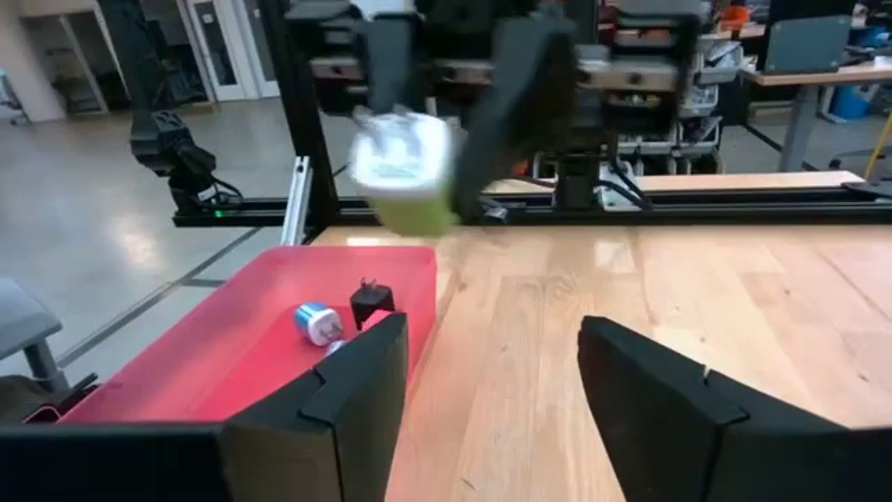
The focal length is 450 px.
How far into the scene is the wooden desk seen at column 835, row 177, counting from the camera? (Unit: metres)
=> 0.591 m
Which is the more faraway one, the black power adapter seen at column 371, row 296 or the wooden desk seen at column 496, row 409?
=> The black power adapter
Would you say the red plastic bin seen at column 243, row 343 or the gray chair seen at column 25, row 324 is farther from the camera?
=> The gray chair
